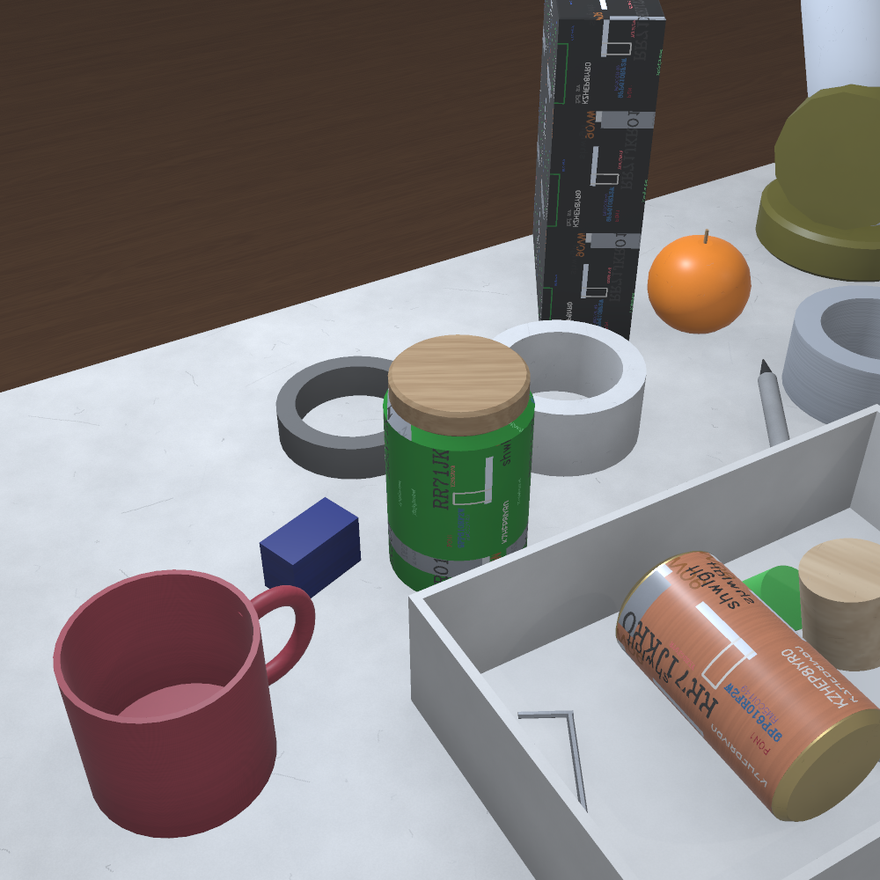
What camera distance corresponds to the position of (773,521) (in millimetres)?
664

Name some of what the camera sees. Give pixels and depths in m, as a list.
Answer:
- box [594, 156]: 0.758 m
- can [750, 685]: 0.518 m

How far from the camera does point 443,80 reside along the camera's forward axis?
324.7 cm

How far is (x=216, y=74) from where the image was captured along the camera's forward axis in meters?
3.289

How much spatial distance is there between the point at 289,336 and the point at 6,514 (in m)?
0.244

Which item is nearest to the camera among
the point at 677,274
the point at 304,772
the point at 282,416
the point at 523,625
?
the point at 304,772

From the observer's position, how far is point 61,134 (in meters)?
2.975

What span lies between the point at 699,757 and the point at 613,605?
0.098 m

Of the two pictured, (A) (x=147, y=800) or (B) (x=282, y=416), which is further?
(B) (x=282, y=416)

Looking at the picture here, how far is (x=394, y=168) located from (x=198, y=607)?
7.767ft

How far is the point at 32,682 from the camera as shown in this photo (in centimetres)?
60.1

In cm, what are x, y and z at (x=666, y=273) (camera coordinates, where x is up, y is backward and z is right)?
(11.7, -82.1, 15.8)

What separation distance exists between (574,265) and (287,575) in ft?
1.033

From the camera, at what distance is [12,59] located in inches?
133.26

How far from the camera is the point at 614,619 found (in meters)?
0.630

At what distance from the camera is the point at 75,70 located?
3313 mm

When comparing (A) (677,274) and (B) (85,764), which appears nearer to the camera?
(B) (85,764)

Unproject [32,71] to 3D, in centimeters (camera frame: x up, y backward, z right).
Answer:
(103.8, -330.9, -115.0)
